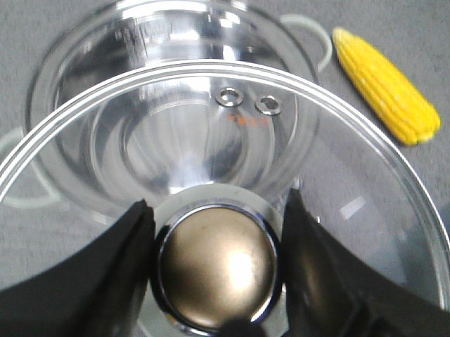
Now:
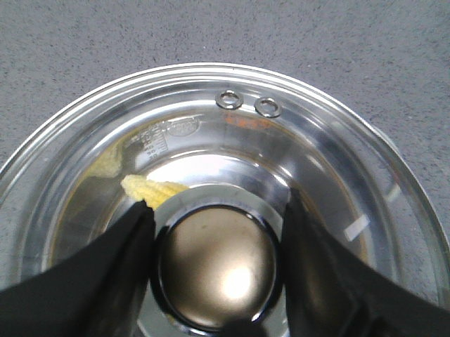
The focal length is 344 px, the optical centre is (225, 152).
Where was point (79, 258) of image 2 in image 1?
on the gripper
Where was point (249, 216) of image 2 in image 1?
moved
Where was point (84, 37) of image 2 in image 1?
out of view
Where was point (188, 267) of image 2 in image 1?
moved
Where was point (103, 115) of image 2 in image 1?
out of view
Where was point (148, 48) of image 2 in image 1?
out of view
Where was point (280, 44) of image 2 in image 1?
out of view
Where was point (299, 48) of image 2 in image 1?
out of view
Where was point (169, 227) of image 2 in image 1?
moved
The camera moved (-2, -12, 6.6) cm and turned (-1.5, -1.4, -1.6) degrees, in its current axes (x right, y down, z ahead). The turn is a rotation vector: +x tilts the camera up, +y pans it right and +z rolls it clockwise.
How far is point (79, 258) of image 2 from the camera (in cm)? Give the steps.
Match in image 1: it moves with the camera, so can't triangulate
Estimated depth: about 8.1 cm
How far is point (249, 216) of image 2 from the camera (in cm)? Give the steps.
Match in image 1: it moved, so can't triangulate
Estimated depth: about 11.5 cm
